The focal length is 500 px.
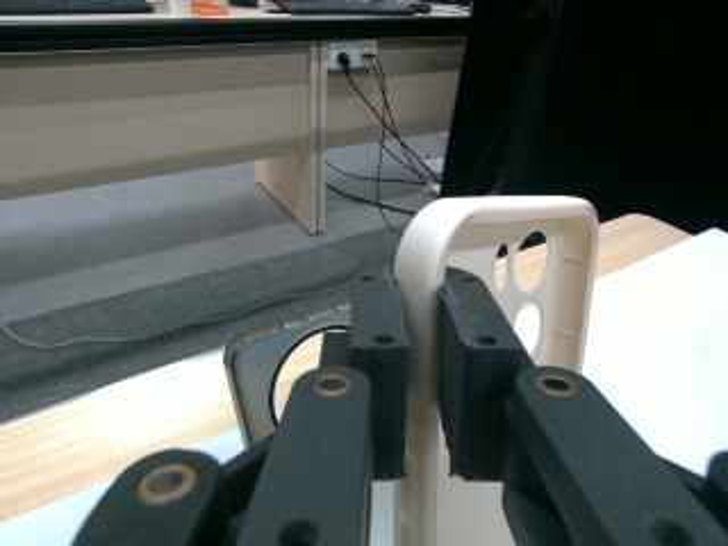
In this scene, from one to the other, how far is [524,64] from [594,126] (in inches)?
10.33

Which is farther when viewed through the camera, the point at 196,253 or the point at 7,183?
the point at 196,253

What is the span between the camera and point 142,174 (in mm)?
1488

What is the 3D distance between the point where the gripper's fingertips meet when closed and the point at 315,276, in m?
1.575

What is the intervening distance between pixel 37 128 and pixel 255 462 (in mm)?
1529

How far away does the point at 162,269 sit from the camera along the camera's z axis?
1.675m

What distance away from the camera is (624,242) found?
61.2 cm

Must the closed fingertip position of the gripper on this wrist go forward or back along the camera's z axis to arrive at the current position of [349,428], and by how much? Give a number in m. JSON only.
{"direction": "back", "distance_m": 0.051}

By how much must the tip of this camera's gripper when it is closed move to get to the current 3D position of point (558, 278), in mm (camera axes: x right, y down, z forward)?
(61, -5, 68)

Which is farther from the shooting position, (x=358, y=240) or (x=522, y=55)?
(x=358, y=240)

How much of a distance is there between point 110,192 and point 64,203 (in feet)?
0.594

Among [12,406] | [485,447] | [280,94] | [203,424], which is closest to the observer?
[485,447]

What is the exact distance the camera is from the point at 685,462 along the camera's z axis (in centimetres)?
32.4

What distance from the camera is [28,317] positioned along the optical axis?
144.8 centimetres

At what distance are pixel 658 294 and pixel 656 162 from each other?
889mm

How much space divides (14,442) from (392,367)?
0.376 metres

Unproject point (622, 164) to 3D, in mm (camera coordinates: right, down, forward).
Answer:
(678, -284, 1278)

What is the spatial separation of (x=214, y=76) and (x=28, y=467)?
1.317m

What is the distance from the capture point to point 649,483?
0.052 m

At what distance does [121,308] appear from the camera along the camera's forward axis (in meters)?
1.496

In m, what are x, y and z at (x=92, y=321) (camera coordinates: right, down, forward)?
(-0.789, 0.142, 1.441)

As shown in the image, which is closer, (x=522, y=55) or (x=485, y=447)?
(x=485, y=447)

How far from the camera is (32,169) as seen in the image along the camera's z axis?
52.62 inches

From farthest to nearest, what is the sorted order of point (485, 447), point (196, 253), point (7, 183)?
point (196, 253) → point (7, 183) → point (485, 447)

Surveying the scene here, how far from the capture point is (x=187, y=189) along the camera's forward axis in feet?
7.157

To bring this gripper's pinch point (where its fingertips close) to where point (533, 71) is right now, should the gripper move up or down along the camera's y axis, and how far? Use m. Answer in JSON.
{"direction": "up", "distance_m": 0.566}

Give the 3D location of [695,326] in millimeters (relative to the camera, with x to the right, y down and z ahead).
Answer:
(305, 49, 445)
